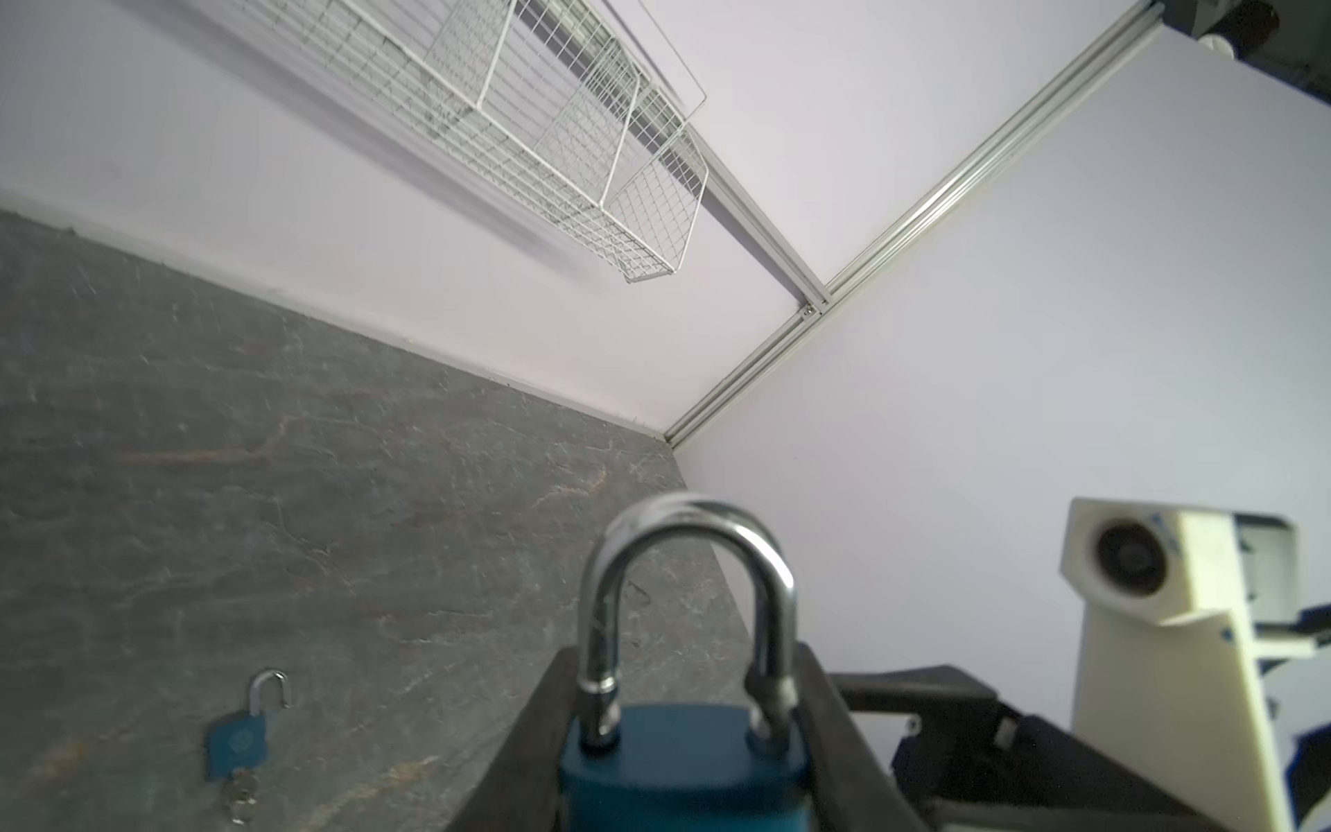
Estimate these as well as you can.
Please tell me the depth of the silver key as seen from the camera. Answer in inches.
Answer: The camera is 10.3 inches from the silver key.
